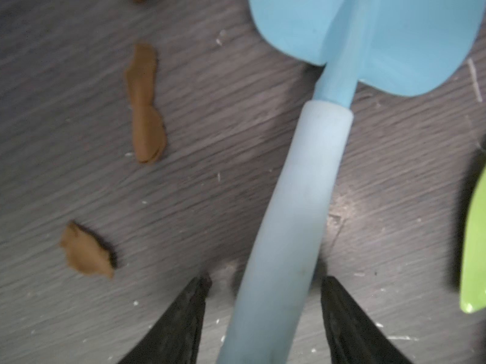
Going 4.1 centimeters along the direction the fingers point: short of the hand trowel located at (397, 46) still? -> no
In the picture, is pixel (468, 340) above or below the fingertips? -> below
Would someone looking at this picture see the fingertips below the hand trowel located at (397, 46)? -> yes
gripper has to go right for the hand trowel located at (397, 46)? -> yes
